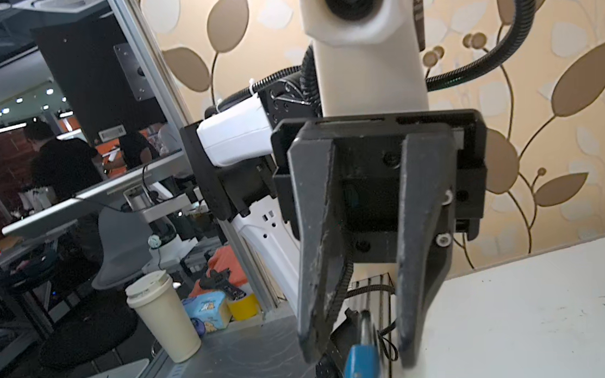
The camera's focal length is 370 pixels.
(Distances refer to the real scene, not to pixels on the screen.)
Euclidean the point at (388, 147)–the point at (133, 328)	65 in
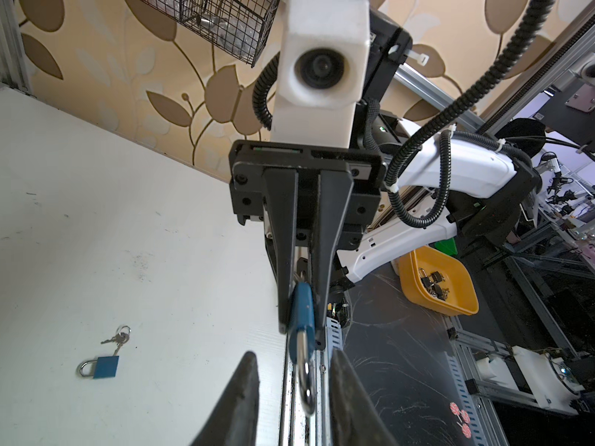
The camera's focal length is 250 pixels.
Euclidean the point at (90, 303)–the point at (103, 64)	20 in
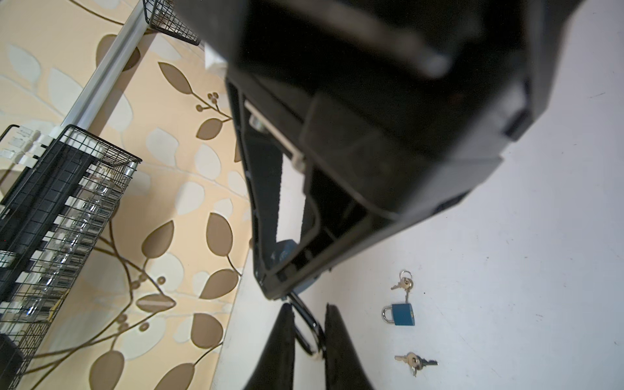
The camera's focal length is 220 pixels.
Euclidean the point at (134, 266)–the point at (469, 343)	23 in
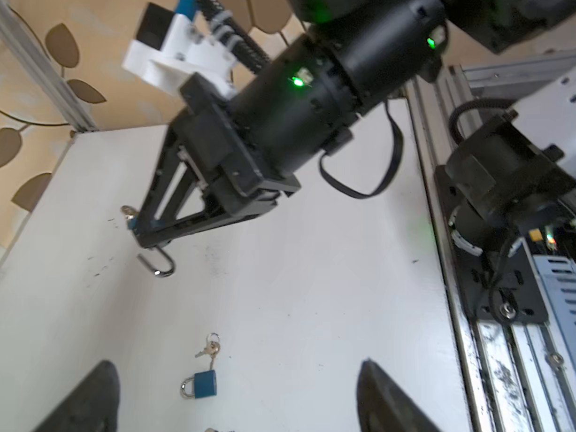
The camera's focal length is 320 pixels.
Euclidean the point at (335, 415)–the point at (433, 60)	13 in
